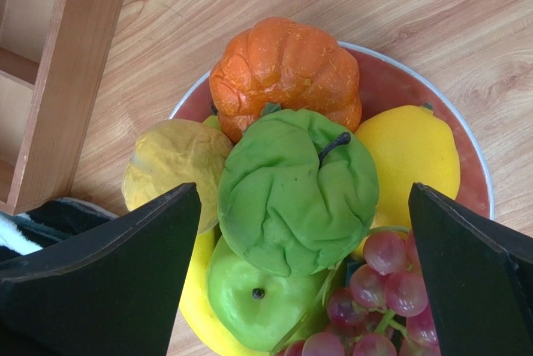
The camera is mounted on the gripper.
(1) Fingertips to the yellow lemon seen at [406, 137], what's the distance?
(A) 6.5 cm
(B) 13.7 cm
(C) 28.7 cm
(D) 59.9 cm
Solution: A
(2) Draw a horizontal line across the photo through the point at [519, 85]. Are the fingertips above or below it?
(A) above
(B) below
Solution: B
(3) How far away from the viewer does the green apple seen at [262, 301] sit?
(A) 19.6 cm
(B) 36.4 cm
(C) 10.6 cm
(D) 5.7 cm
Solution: A
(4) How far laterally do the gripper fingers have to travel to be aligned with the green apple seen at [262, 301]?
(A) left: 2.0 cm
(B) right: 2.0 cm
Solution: A
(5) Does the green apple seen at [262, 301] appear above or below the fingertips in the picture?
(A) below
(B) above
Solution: A
